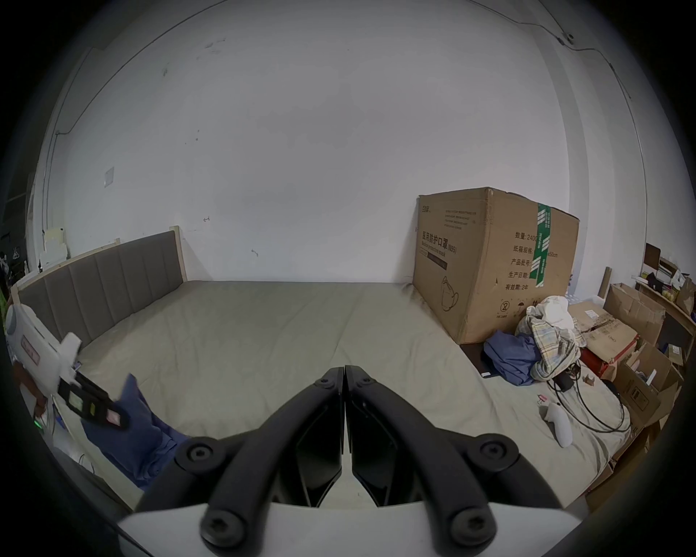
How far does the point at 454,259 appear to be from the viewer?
67.7 centimetres

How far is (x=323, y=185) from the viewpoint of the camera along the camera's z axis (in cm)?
101.3

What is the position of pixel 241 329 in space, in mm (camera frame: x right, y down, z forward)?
(-383, 181, 664)

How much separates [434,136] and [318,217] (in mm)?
804

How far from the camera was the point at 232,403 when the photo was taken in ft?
1.210

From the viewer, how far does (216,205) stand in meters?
1.027

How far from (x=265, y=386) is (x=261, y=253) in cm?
86.3

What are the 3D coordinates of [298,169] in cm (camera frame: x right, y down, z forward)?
(-26.7, -58.3, 98.2)

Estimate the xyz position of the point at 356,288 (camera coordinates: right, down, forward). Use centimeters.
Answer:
(4.5, 4.7, 107.3)

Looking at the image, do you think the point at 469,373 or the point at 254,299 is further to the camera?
the point at 254,299

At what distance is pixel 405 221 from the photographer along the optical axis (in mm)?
1077

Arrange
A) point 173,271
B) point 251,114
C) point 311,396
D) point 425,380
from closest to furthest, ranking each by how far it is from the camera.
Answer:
point 311,396
point 425,380
point 251,114
point 173,271

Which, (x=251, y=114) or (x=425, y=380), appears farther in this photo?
(x=251, y=114)

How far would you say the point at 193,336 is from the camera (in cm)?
58.4

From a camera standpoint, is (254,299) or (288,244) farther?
(288,244)

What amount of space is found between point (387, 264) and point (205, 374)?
1.006m

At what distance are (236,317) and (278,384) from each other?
0.416 metres

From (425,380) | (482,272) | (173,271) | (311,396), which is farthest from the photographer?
(173,271)

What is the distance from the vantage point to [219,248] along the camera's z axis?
3.652 ft

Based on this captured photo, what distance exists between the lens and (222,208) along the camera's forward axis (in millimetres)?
1034

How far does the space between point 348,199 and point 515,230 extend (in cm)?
80.5

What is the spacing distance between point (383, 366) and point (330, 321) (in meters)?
0.285

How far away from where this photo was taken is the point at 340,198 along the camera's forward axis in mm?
1037
